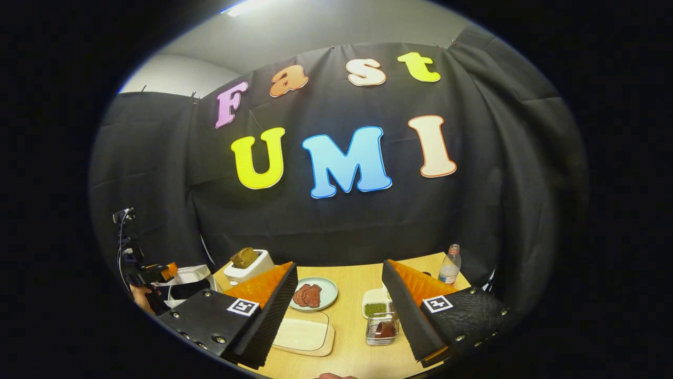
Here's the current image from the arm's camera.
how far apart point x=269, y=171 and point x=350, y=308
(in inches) About 26.5 inches apart.
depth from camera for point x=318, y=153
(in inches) I'd say 26.1 inches.
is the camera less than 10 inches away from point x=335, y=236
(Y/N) N
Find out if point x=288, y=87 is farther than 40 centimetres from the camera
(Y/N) Y
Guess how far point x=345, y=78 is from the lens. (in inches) Estimated at 24.4 inches.
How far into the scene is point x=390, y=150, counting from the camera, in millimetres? Depth: 620 millimetres.
